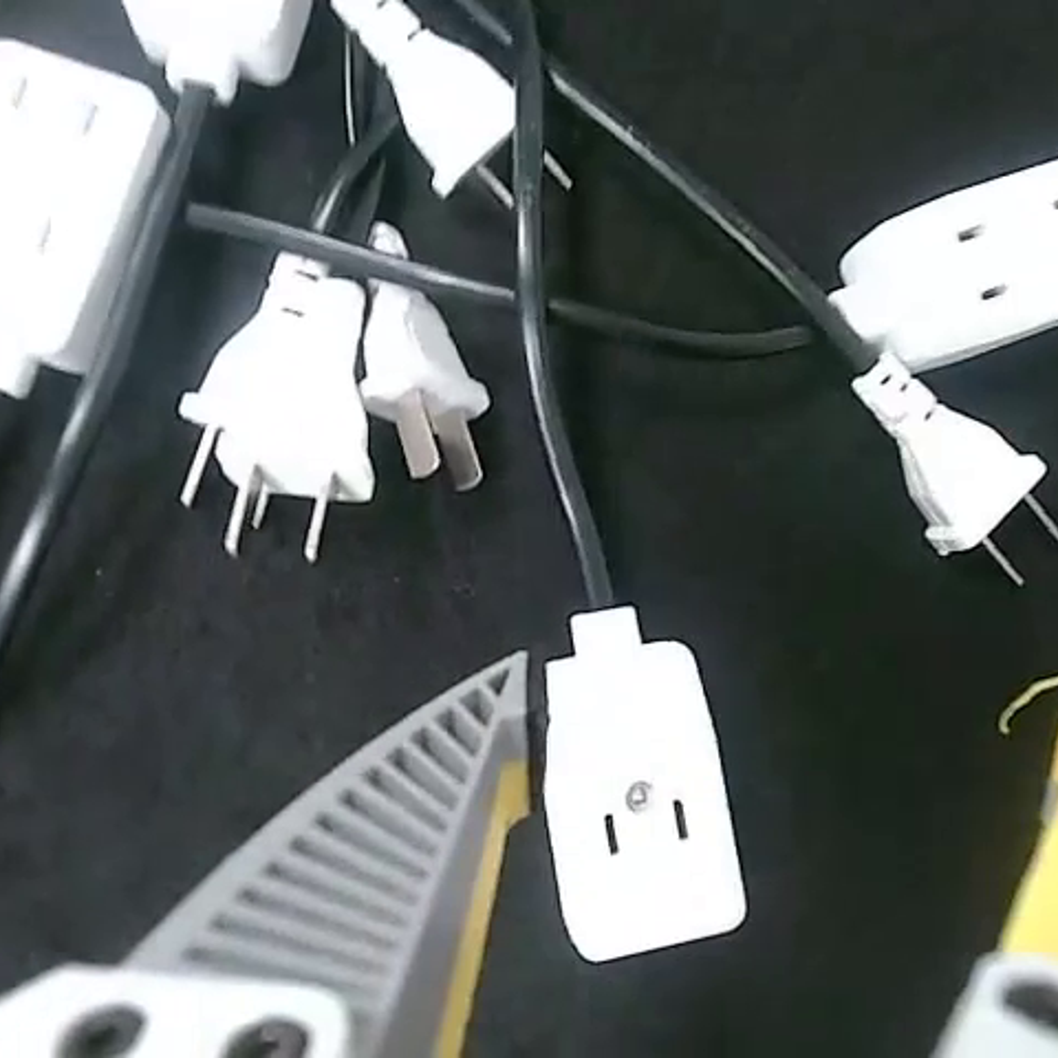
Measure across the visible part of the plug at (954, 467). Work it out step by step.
Physical size ≈ 2.1 cm
Edges: (922, 515), (984, 424)
Size in the image = √((984 - 922)² + (515 - 424)²) = 110 px
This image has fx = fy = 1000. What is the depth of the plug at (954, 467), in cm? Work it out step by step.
Distance = focal length · physical size / size in the image = 1000 · 2.1 / 110 = 19.1 cm
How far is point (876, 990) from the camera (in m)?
0.191
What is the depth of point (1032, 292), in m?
0.190
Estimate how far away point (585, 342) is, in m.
0.200
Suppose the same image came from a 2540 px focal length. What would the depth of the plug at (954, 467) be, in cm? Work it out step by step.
Distance = focal length · physical size / size in the image = 2540 · 2.1 / 110 = 48.5 cm
